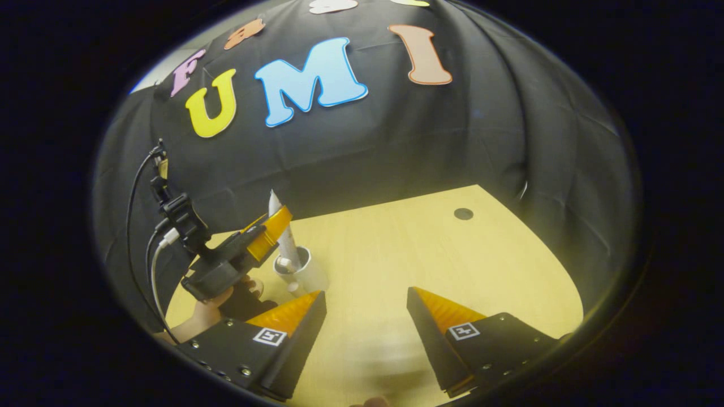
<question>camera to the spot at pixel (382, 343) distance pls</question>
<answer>~20.7 centimeters</answer>
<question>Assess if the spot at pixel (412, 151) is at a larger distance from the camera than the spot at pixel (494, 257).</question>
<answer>yes</answer>
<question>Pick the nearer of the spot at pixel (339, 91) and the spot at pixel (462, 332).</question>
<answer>the spot at pixel (462, 332)</answer>
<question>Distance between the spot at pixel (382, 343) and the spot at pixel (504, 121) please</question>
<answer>~79.3 centimeters</answer>
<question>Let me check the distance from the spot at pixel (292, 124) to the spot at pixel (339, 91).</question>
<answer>~18.9 centimeters</answer>
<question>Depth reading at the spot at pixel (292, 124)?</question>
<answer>~49.2 centimeters</answer>
